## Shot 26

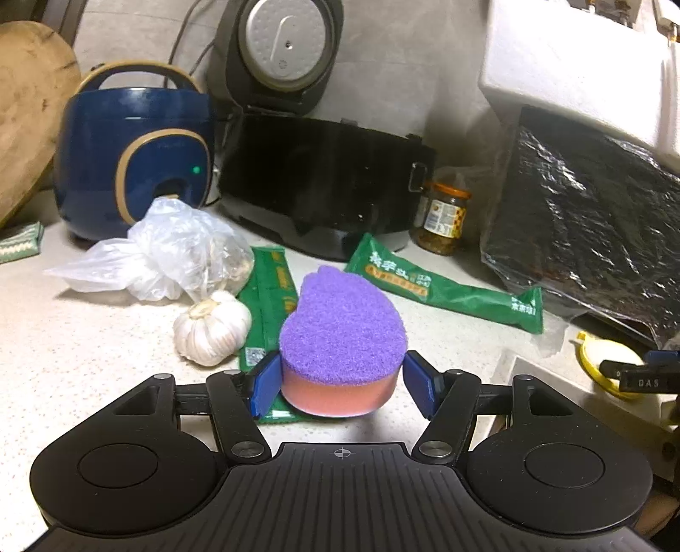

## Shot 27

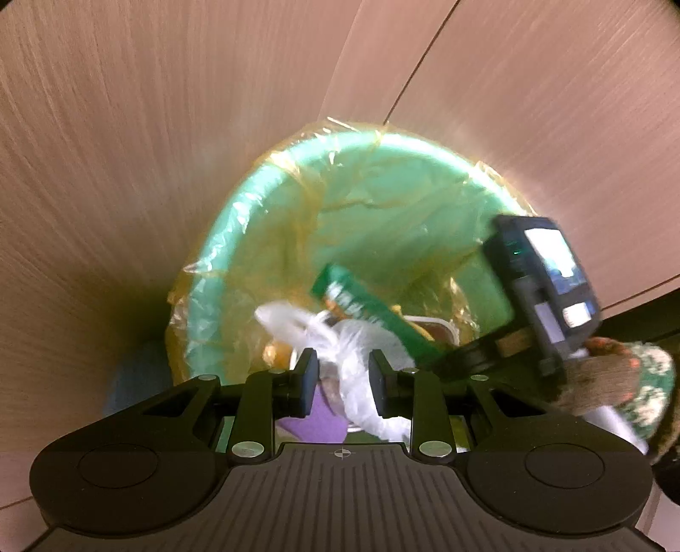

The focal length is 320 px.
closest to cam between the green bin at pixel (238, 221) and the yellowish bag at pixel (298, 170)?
The green bin
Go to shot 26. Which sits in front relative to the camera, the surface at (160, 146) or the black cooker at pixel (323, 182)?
The surface at (160, 146)
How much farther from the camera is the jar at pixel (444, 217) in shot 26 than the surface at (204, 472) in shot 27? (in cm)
44 centimeters
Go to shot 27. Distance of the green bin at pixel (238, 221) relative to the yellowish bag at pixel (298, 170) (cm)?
6 centimeters
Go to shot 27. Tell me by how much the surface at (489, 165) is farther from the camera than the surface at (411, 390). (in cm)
16 centimeters
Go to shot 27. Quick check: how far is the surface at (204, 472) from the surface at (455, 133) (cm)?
29 centimeters
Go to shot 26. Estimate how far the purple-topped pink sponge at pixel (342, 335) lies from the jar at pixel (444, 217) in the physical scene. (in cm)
41 centimeters
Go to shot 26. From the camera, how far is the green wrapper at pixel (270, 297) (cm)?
26 centimeters
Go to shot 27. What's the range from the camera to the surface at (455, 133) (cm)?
25 centimeters
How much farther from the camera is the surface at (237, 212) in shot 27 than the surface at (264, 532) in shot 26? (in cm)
14 centimeters
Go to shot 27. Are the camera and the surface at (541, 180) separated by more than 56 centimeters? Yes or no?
No
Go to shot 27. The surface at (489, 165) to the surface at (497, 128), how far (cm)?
4 centimeters
